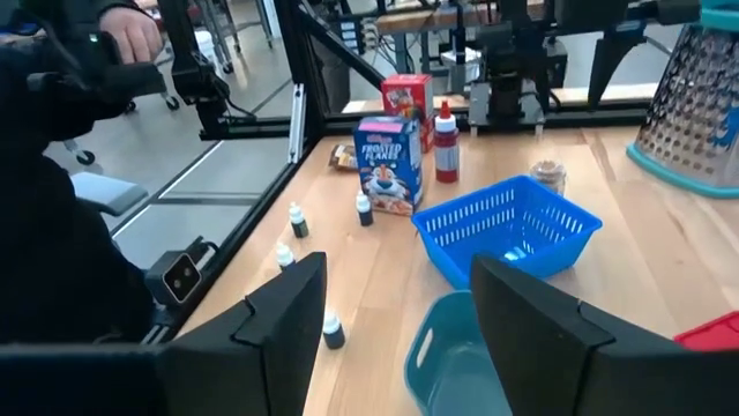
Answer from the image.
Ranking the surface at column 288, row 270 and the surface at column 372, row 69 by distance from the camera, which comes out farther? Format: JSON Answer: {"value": "surface at column 372, row 69"}
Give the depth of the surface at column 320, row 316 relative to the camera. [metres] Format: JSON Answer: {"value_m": 0.096}
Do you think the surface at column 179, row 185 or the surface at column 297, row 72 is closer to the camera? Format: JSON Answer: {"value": "surface at column 297, row 72"}
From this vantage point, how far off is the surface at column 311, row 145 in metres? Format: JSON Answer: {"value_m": 0.728}
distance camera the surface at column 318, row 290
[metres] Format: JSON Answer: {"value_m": 0.091}
